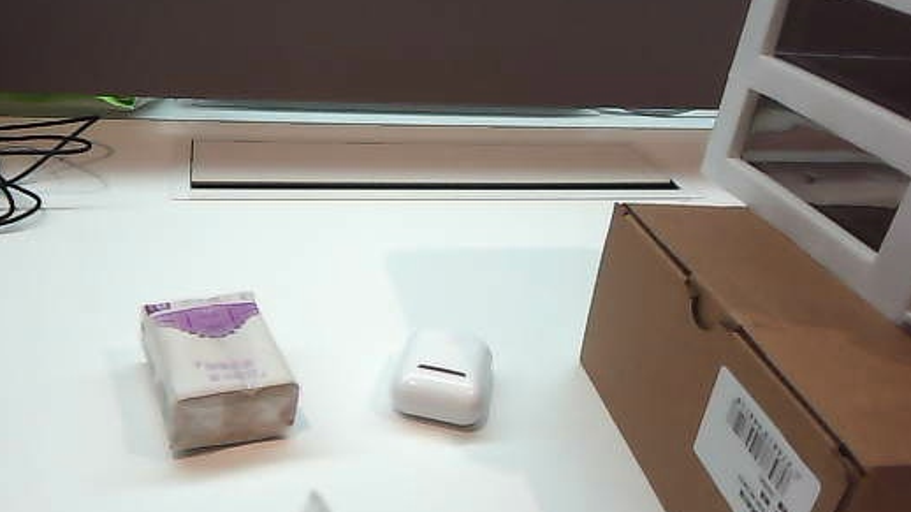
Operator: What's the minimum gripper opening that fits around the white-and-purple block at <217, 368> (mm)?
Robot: 55 millimeters
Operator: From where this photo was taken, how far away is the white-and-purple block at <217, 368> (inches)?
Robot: 13.2 inches
